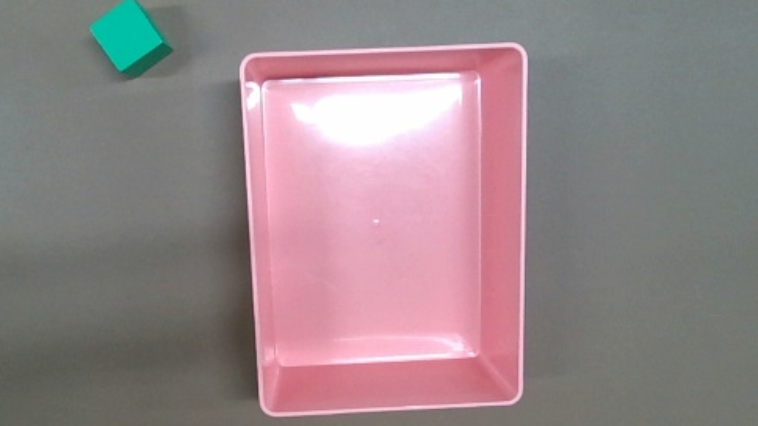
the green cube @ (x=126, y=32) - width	5.1 cm
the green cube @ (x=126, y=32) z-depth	54.2 cm
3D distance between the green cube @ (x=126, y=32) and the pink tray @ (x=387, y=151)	27.1 cm
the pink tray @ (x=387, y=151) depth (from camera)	61.3 cm
